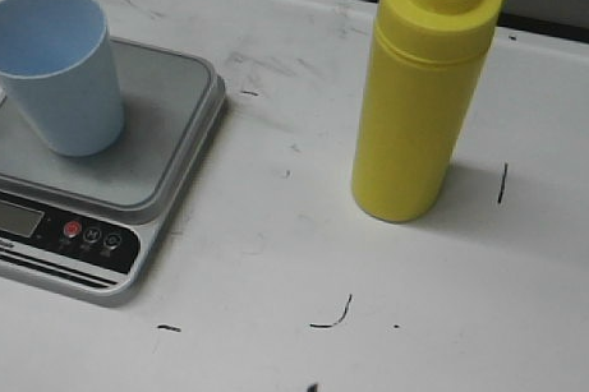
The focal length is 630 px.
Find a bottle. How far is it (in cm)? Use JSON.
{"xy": [431, 41], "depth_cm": 31.0}
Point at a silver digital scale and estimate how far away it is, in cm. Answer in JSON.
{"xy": [73, 226], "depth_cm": 42.1}
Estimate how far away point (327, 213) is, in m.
0.45
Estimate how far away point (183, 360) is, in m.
0.40
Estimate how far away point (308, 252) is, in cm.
43.9
